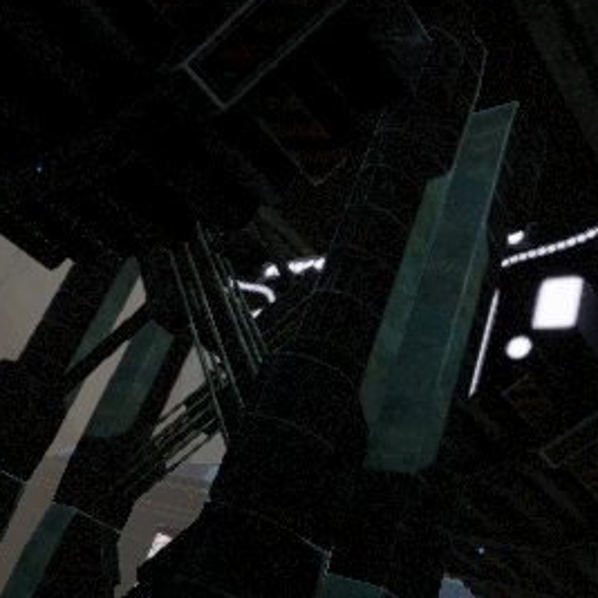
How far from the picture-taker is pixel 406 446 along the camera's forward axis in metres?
3.49

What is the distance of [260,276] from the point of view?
621 cm

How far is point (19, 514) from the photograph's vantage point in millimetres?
29216

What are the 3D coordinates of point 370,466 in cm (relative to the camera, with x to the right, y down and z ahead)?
(34, 82, 355)

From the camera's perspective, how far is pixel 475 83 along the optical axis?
413cm

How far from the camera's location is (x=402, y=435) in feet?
11.6

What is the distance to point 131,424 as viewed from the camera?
5.28m

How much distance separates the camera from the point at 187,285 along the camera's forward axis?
421 centimetres

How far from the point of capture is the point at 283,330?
194 inches

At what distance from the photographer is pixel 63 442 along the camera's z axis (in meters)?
53.2
